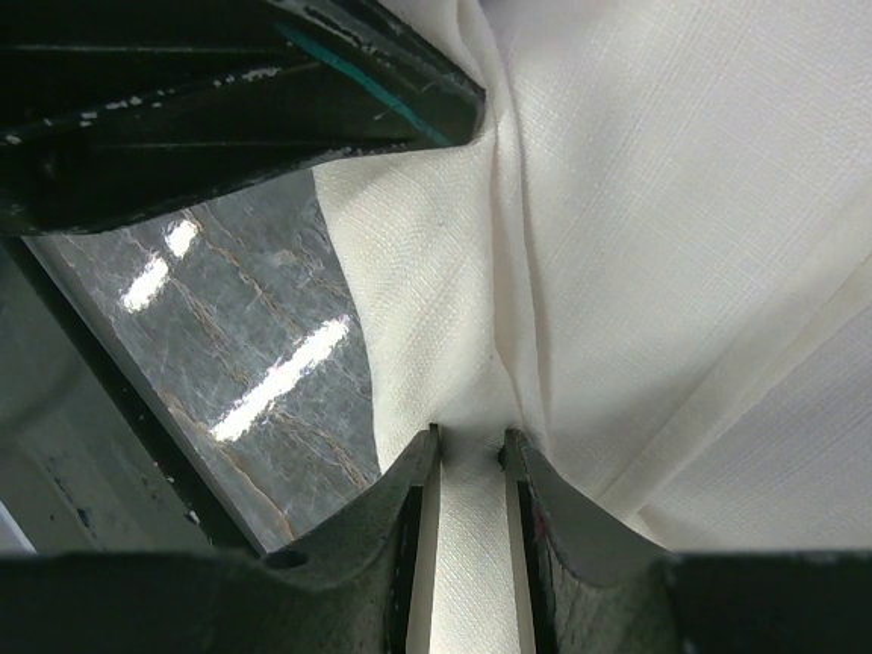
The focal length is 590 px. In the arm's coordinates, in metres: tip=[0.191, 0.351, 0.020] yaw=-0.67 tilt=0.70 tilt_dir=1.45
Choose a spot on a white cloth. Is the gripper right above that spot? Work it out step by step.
White cloth: pixel (688, 264)
Spot straight below the gripper: (481, 440)
Gap right in the picture ≈ 0.047 m
Gap up in the picture ≈ 0.047 m
Picture right, in the arm's axes = (cos(yaw), sin(yaw)) = (cos(-0.67), sin(-0.67)) = (0.784, -0.621)
Picture up, in the arm's axes = (-sin(yaw), cos(yaw)) = (0.621, 0.784)
Move = gap right × picture right + gap up × picture up = 0.047 × (0.784, -0.621) + 0.047 × (0.621, 0.784) = (0.066, 0.008) m
New position = tip + move = (0.191, 0.351) + (0.066, 0.008) = (0.257, 0.359) m
Length of the move = √(0.066² + 0.008²) = 0.066 m
Lined up (within 0.02 m)? 0.066 ≥ 0.02, so no
